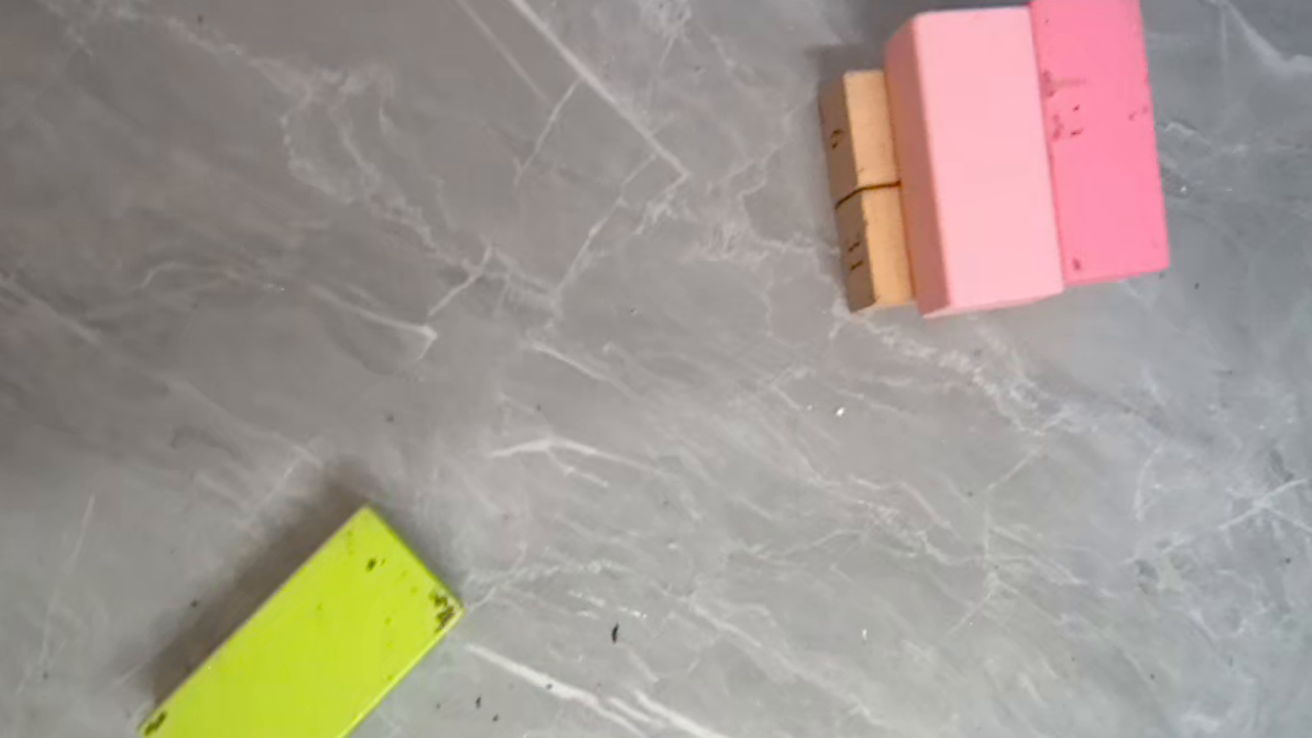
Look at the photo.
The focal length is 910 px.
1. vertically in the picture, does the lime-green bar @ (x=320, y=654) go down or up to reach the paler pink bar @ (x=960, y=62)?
up
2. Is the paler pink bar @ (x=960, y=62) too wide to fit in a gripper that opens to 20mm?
yes
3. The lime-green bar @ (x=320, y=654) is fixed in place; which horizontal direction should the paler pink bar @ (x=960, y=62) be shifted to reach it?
left
